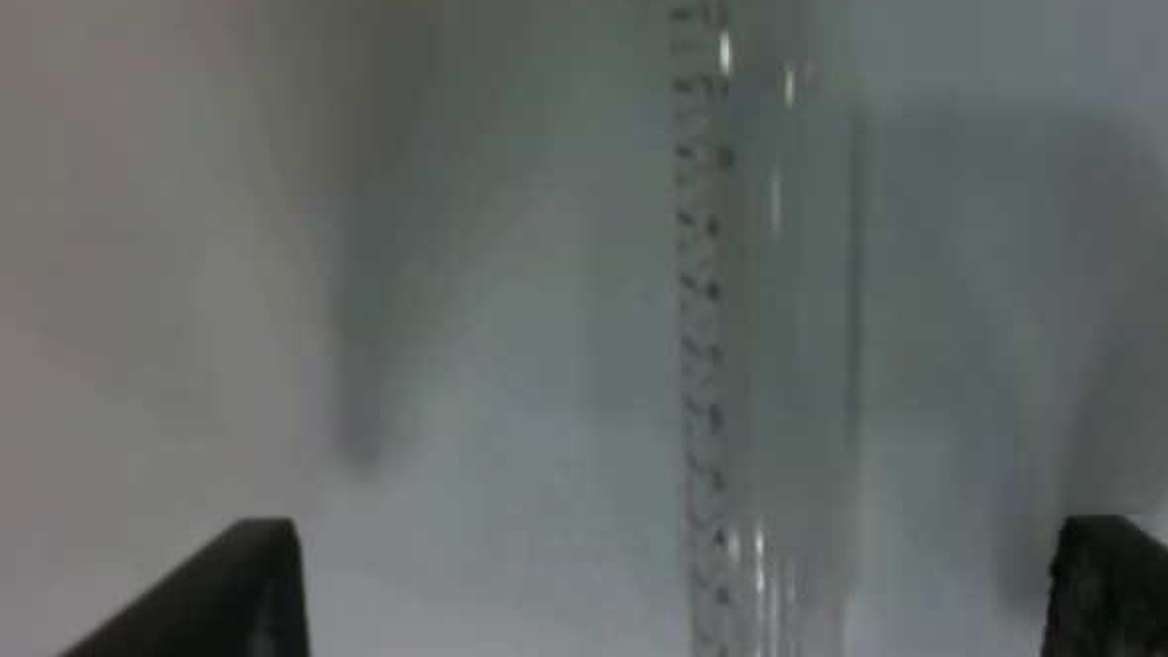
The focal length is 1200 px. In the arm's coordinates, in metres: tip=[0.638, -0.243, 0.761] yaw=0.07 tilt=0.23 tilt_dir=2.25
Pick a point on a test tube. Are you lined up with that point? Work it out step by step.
Test tube: at (759, 315)
Where the gripper would land: (670, 547)
Gap right in the picture ~ 0.009 m
Gap up in the picture ~ 0.026 m
Picture right, in the arm's axes = (cos(yaw), sin(yaw)) = (cos(0.07), sin(0.07)) = (0.998, 0.070)
Picture up, in the arm's axes = (-sin(yaw), cos(yaw)) = (-0.070, 0.998)
Move = gap right * picture right + gap up * picture up = 0.009 * (0.998, 0.070) + 0.026 * (-0.070, 0.998) = (0.007, 0.027) m
New position = tip + move = (0.638, -0.243) + (0.007, 0.027) = (0.645, -0.216) m
Distance to move = sqrt(0.007**2 + 0.027**2) = 0.028 m
Lined up (within 0.02 m)? 0.028 >= 0.02, so no
